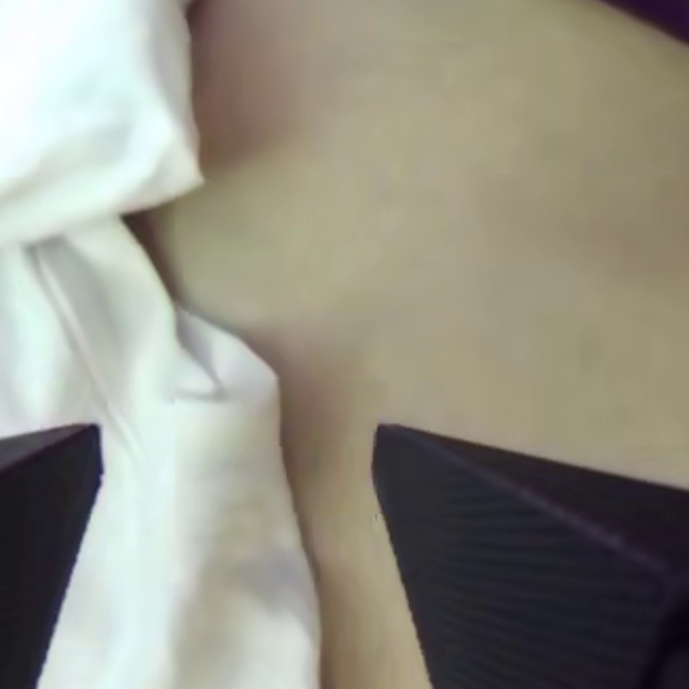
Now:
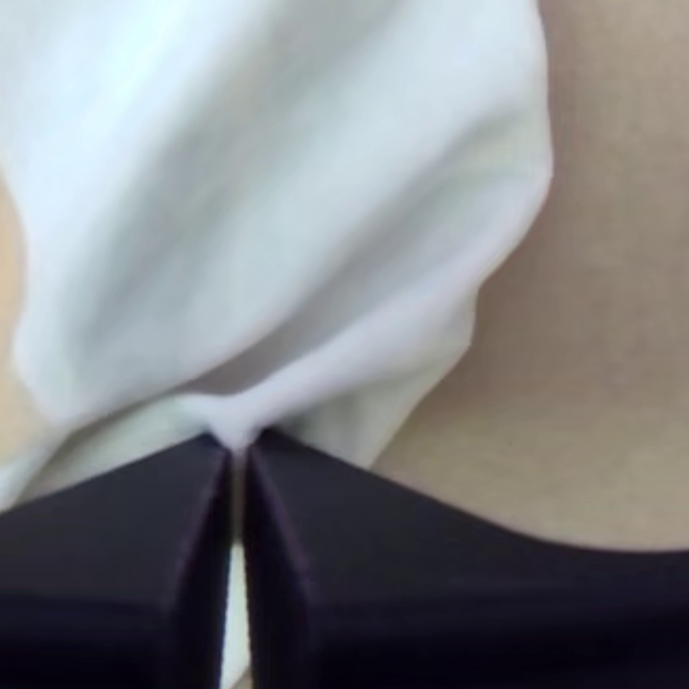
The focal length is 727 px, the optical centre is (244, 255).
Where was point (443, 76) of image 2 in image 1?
out of view
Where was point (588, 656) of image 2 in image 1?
on the gripper
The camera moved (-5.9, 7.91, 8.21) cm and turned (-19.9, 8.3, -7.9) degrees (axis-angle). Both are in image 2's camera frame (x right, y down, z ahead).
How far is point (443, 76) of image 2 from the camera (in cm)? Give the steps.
Same point in image 1: out of view, so can't triangulate
Depth by eye: about 9.8 cm
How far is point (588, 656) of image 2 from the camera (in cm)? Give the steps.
Same point in image 1: it moves with the camera, so can't triangulate
Depth by eye: about 3.7 cm
